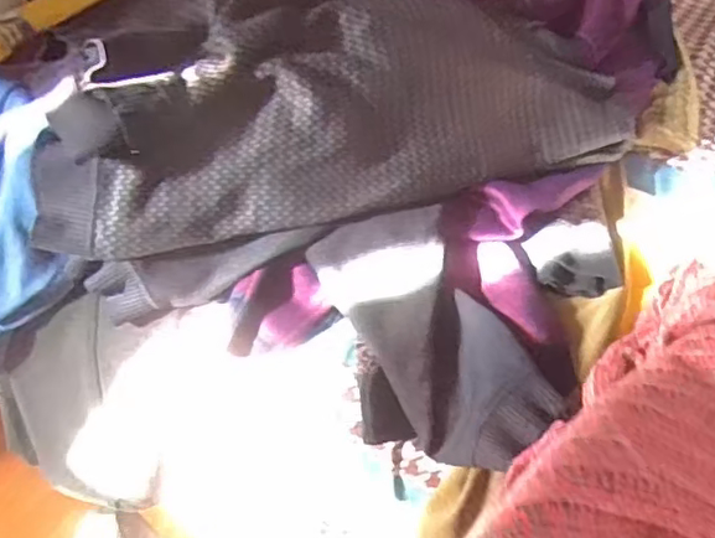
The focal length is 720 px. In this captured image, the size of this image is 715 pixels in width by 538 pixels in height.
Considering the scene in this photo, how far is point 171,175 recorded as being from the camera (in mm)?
589

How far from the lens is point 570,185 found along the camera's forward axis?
70.1cm

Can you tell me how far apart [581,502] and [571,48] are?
581mm

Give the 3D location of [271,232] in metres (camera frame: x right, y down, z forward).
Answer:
(-0.073, -0.031, 0.613)

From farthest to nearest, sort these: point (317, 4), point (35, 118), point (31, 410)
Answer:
point (31, 410) → point (317, 4) → point (35, 118)

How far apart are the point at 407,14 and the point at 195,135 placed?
249 mm

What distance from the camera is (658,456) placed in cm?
45.0

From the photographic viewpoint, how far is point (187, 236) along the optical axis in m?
0.603

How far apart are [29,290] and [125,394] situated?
13.3cm

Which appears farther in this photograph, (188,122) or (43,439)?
(43,439)

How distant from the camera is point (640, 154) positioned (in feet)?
2.633

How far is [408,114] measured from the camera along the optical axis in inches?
25.80

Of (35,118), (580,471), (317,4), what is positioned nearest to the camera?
(580,471)

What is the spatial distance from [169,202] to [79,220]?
0.072 m

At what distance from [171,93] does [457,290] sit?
11.28 inches

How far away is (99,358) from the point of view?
0.679 m

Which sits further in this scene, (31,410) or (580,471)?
(31,410)

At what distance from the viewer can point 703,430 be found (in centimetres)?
49.3

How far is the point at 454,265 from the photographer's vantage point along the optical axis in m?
0.643

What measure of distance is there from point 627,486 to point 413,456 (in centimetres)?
21.7

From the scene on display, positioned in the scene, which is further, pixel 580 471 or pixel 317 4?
pixel 317 4

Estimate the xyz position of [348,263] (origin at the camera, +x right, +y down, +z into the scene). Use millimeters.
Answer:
(-7, -5, 621)

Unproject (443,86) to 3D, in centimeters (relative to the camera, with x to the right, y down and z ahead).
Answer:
(8.2, -17.5, 68.6)
